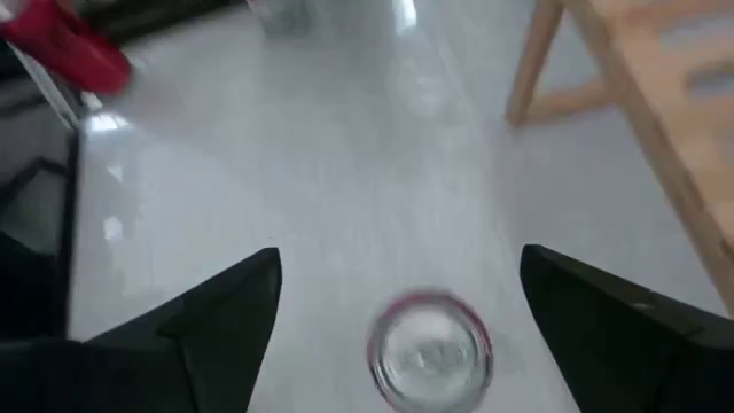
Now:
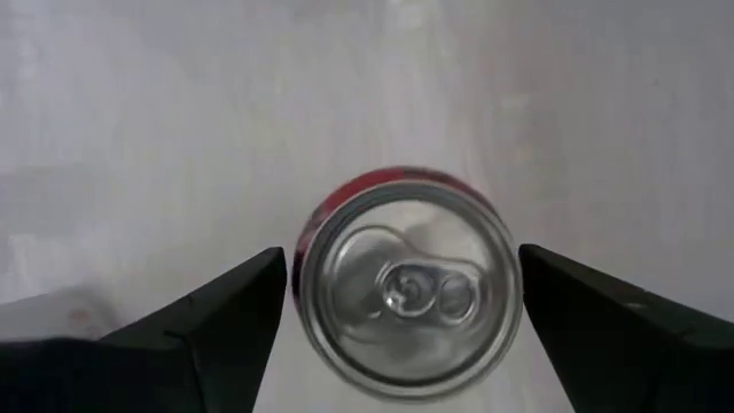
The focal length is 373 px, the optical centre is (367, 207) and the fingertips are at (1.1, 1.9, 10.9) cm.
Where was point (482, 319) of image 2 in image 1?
[469, 364]
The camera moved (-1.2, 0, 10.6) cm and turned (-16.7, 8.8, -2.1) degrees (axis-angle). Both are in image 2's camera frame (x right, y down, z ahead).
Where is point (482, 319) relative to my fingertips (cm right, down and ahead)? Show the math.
Match in image 1: (469, 364)
Lens distortion: small
With the camera's turn undone = (469, 364) rotated by (16.7, -8.8, 2.1) degrees = (401, 247)
Disparity in x = 401 - 482 = -81 px
Pixels from centre = 401 - 367 = 34 px
Depth = (focal length × move right - pixels from centre × move ahead) / disparity = (373 × (-1.2) - 34 × 10.6) / (-81) = (-447.6 - 360.4) / (-81) = -808 / (-81) = 10.0 cm
Right of the camera = (x - centre x) × depth / focal length = (482 - 367) × 10.0 / 373 = 3.1 cm
Down from the camera = (y - centre y) × depth / focal length = (319 - 207) × 10.0 / 373 = 3.0 cm
From the fingertips = (right, down, depth) - fingertips = (3.1, 3.0, 10.0) - (1.1, 1.9, 10.9) = (2.0, 1.1, -0.9) cm
If I closed now, would that point be between the fingertips? maybe
